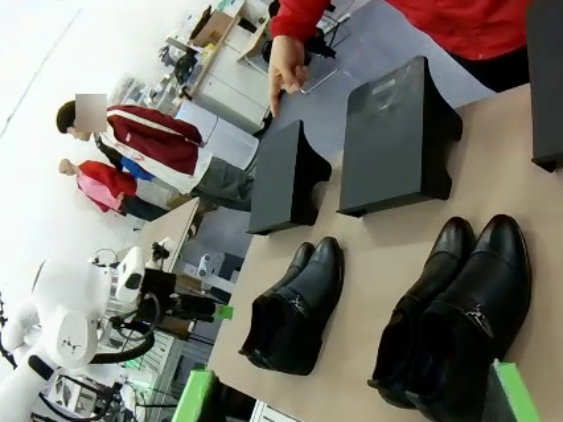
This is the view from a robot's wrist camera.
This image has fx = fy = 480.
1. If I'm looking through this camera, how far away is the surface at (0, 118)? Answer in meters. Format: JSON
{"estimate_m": 4.58}
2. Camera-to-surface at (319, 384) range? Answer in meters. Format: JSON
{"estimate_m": 0.78}
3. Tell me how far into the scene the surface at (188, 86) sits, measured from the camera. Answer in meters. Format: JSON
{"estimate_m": 4.86}
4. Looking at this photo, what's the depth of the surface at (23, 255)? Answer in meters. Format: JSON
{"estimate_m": 4.43}
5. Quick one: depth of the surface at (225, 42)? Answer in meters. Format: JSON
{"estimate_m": 4.91}
